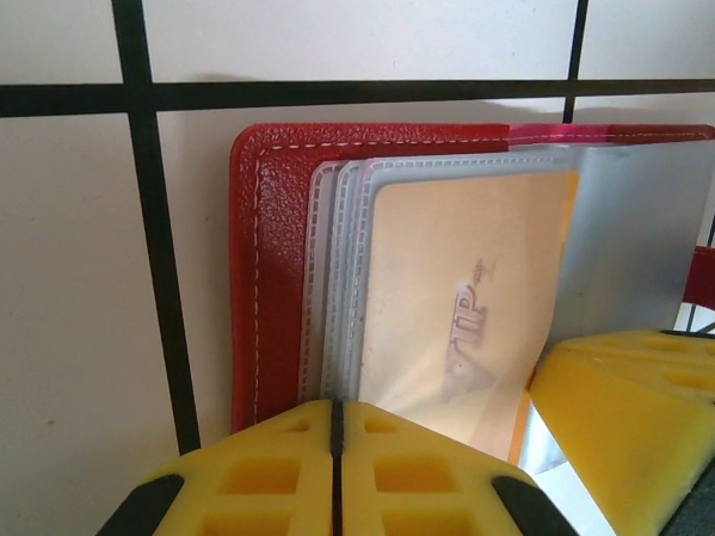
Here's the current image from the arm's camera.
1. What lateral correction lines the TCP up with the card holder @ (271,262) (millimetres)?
left by 11mm
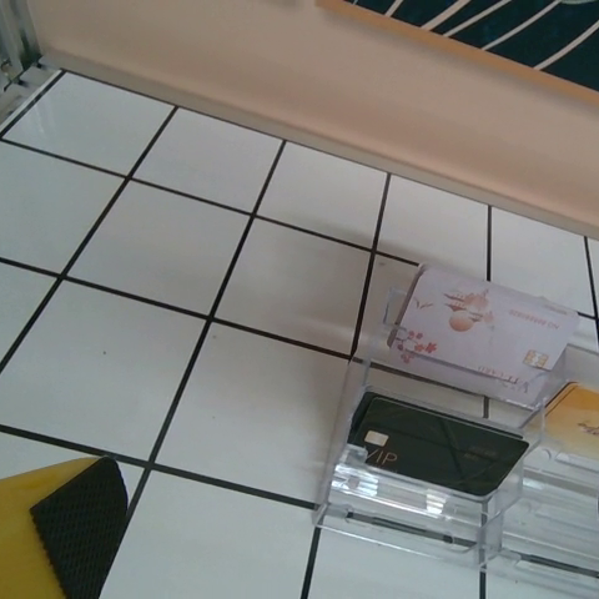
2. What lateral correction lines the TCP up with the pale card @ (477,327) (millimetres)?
right by 60mm
